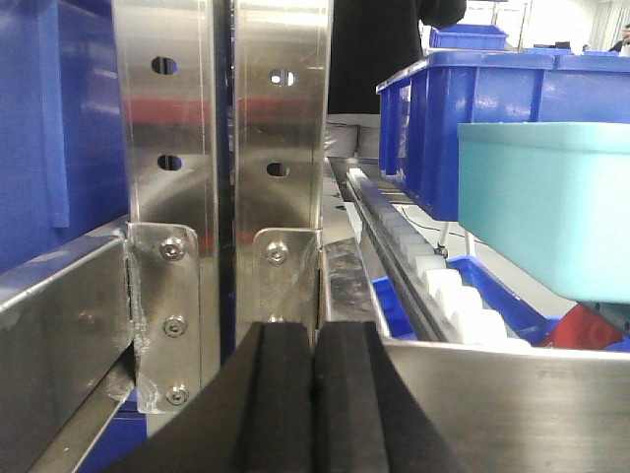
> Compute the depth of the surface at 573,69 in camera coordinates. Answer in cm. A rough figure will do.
48 cm.
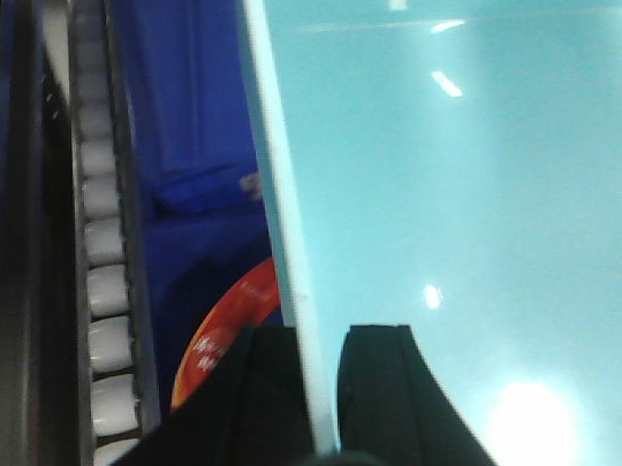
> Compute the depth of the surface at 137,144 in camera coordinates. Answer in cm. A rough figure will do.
44 cm.
